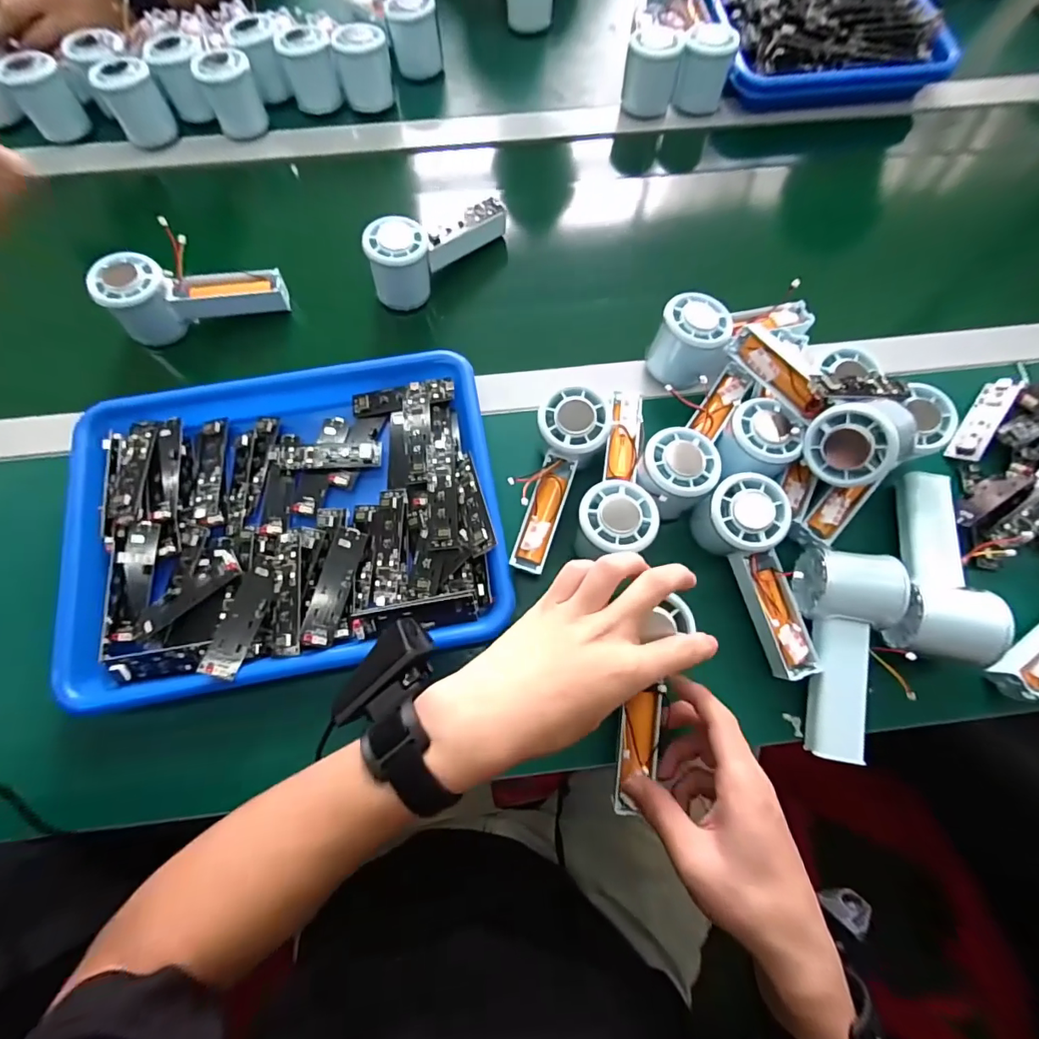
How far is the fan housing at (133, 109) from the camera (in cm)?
52.4
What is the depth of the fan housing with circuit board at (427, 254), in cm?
47.3
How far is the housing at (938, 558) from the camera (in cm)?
37.1
